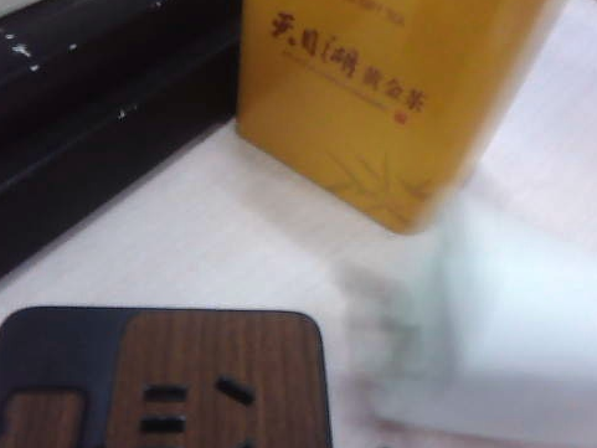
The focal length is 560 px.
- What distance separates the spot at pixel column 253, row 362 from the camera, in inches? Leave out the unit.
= 4.8
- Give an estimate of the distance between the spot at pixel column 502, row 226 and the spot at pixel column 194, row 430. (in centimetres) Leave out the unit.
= 13.4
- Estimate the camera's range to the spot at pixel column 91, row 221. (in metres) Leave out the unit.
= 0.175
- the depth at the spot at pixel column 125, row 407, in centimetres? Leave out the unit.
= 11.2
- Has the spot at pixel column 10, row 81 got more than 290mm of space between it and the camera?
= No
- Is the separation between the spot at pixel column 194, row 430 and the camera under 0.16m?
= Yes
